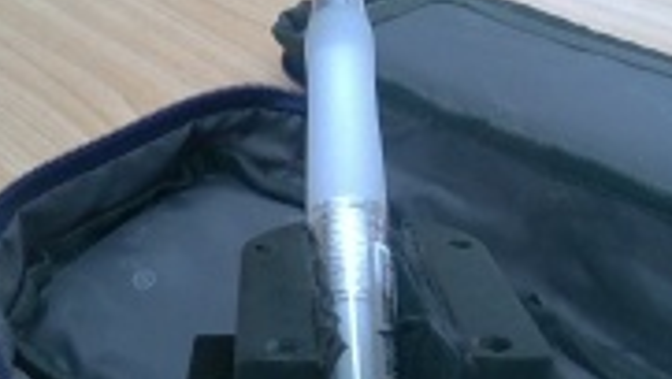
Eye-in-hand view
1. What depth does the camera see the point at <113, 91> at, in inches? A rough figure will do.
12 in
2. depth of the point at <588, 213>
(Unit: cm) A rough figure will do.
21 cm
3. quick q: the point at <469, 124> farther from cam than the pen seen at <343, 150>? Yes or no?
yes
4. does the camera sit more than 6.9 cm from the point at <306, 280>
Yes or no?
yes
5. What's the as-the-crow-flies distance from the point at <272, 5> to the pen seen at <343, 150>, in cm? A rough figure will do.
26 cm
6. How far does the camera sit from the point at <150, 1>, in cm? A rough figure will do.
35 cm
